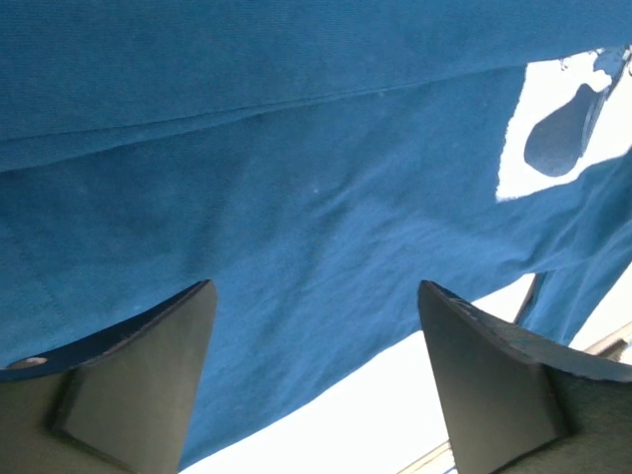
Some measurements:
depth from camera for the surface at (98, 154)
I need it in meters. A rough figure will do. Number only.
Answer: 0.13
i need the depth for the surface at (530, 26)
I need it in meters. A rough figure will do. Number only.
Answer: 0.19
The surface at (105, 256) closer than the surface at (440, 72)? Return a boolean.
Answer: true
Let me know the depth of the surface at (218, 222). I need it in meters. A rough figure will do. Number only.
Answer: 0.16
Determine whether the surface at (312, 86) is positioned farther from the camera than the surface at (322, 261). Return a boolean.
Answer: false
